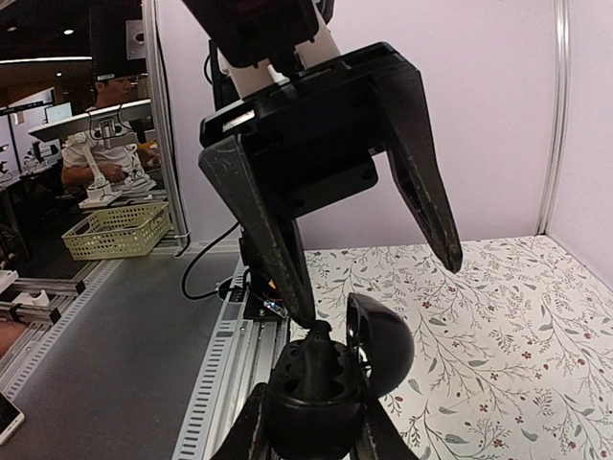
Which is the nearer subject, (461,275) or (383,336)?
(383,336)

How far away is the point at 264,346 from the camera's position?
1.627ft

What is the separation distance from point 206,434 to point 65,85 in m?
4.853

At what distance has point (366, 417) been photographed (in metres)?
0.072

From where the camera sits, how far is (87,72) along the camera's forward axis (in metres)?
3.380

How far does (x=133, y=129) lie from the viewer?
80.1 cm

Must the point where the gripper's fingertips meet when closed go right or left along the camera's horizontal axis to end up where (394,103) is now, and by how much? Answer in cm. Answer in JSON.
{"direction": "right", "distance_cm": 3.2}

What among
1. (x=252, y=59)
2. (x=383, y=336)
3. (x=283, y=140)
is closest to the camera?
(x=383, y=336)

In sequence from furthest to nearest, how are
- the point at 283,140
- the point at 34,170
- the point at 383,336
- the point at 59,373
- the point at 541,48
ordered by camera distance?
the point at 34,170, the point at 541,48, the point at 59,373, the point at 283,140, the point at 383,336

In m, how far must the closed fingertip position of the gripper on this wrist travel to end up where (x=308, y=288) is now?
0.042

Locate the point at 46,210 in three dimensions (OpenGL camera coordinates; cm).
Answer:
(-304.8, 20.7, -296.8)

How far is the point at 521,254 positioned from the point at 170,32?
0.988 m

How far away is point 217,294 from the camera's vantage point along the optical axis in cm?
63.2

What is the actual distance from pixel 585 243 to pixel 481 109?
435 mm

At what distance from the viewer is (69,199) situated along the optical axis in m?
3.258

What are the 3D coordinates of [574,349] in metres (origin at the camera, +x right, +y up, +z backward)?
(0.446, -0.202, -0.393)

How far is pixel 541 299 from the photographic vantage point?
20.61 inches

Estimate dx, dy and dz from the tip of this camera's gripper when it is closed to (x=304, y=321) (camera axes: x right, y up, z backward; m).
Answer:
(-0.003, 0.020, -0.016)

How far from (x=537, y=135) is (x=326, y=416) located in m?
0.933

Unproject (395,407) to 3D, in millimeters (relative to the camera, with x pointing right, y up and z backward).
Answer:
(114, -235, -373)

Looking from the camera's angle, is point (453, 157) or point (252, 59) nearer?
point (252, 59)

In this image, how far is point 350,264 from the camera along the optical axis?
709 mm

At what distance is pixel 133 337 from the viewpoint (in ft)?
1.676

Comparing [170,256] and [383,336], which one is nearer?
[383,336]

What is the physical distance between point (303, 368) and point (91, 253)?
0.940 metres

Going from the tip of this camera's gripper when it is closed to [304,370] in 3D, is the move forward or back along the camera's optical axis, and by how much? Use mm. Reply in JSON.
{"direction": "back", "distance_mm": 21}

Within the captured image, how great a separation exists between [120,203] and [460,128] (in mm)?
1202
